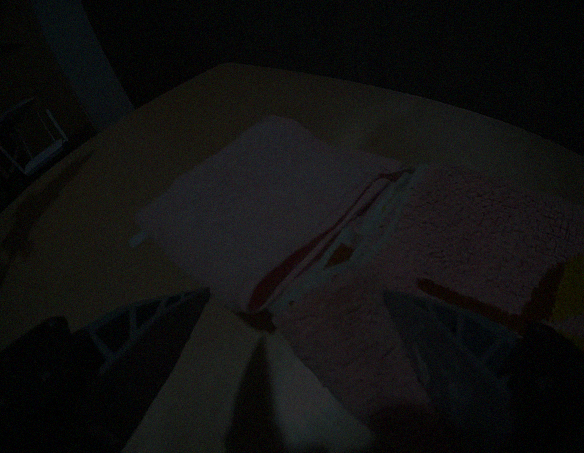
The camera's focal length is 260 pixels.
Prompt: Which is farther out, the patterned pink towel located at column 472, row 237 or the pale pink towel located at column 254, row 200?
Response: pale pink towel

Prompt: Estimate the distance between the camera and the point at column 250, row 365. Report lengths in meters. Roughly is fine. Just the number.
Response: 0.16

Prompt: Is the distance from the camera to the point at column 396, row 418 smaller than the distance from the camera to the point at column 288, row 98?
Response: Yes

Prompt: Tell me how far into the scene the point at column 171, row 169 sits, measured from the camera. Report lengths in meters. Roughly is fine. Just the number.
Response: 0.31

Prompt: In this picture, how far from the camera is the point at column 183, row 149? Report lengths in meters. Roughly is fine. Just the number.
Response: 0.34

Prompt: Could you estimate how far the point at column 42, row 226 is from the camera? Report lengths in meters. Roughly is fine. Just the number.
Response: 0.30

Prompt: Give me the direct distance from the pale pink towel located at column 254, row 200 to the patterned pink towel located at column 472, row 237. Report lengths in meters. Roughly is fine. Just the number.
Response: 0.15

